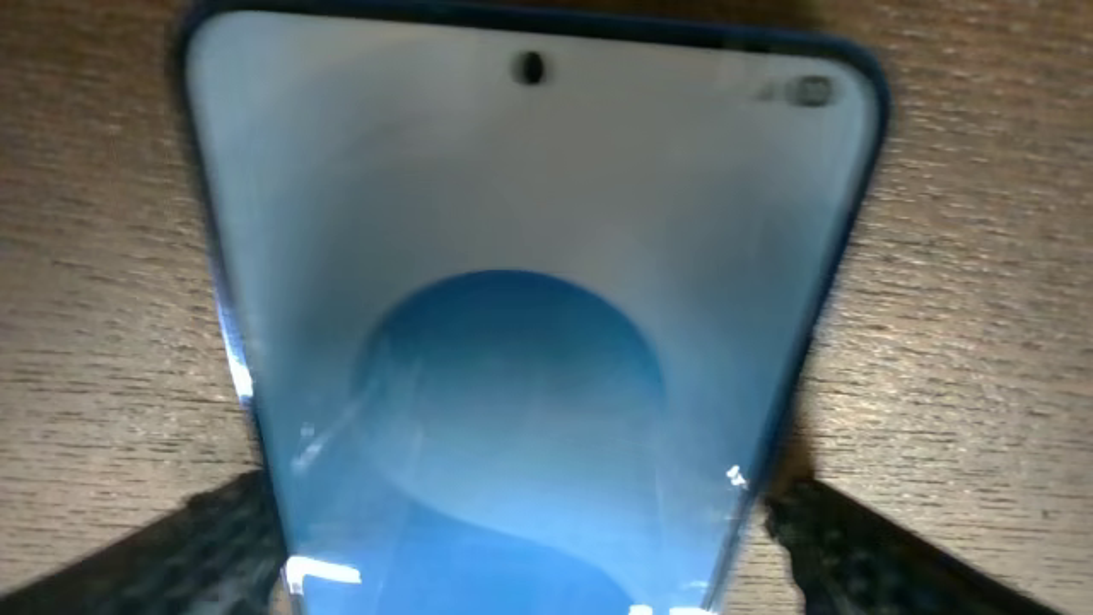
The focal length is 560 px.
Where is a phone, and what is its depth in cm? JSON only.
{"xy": [533, 195], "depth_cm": 6.5}
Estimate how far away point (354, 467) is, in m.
0.085
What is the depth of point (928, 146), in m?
0.066
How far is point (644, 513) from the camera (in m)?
0.087
